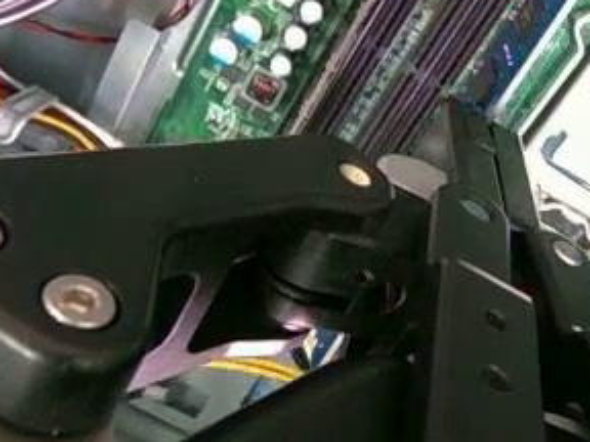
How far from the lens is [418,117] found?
0.229m

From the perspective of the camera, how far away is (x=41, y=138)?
23.8 cm

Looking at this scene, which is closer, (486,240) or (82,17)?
(486,240)

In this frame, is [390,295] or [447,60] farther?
[447,60]

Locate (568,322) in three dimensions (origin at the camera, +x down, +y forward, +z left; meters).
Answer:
(0.014, 0.105, -0.037)

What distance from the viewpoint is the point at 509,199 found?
13.4 cm

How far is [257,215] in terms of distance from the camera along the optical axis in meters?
0.098

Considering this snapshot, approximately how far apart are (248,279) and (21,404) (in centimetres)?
4.4

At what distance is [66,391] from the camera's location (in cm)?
7.2

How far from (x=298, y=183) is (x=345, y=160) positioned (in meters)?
0.012

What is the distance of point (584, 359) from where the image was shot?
0.313ft

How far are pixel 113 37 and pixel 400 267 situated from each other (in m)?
0.170

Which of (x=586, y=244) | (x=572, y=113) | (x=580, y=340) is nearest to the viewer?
(x=580, y=340)

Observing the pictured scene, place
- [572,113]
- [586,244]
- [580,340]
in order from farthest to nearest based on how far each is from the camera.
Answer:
[586,244] → [572,113] → [580,340]

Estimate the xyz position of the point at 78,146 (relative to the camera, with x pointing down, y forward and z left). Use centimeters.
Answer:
(-2.1, 24.1, 6.1)

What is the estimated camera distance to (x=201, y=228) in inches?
3.64

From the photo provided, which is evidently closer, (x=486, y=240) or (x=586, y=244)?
(x=486, y=240)

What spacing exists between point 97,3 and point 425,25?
0.334 feet

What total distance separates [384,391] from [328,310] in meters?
0.029

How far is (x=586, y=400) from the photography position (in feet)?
0.302

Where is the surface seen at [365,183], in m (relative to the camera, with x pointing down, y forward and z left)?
(-0.005, 0.115, -0.010)

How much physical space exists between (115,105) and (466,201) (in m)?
0.160

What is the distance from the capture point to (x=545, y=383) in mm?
102
